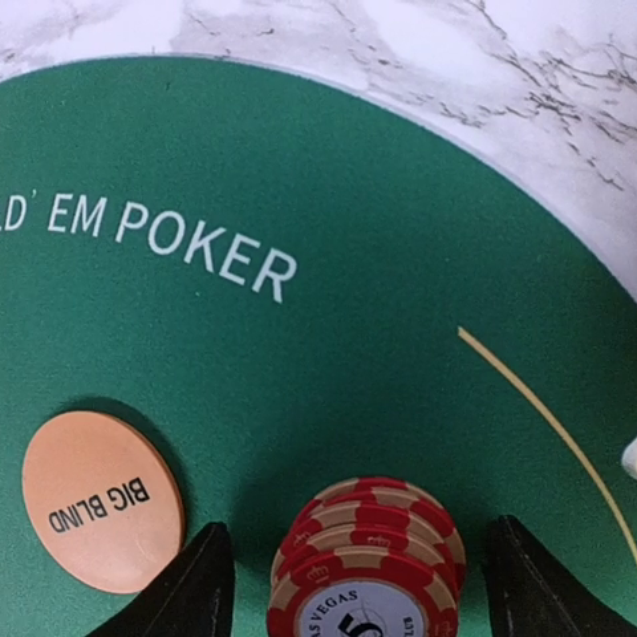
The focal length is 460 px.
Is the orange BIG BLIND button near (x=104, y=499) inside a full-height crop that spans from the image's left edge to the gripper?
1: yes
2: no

1

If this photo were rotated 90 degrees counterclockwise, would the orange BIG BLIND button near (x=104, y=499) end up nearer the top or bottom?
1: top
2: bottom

2

